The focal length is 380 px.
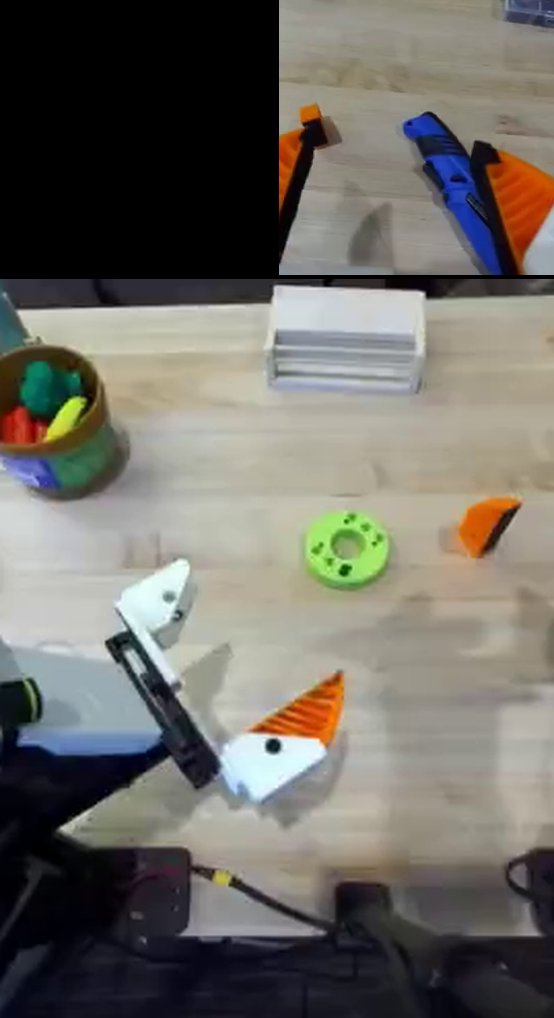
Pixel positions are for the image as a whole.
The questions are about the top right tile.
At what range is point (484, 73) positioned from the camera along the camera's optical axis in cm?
50.3

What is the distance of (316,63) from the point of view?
48.8 centimetres

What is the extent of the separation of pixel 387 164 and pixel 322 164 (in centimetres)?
7.7

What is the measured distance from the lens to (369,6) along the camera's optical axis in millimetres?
525

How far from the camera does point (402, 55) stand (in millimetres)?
503

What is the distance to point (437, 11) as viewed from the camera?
53.2 centimetres

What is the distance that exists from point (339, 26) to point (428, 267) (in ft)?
1.088

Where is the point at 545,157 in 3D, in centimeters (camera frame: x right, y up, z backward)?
(15.5, -2.3, -47.0)

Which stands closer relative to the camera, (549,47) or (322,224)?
(322,224)

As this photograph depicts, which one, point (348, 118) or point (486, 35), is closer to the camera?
point (348, 118)

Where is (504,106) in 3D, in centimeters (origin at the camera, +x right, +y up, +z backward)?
(11.2, 4.0, -48.9)

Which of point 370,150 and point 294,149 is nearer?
point 294,149

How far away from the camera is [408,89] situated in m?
0.486

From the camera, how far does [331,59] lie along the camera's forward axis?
0.491 meters

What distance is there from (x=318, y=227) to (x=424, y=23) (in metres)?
0.305

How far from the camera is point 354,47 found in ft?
1.643

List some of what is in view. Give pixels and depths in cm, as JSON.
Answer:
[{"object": "blue screwdriver", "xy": [450, 176], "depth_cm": 41.3}]

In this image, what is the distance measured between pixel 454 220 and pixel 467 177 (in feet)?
0.190
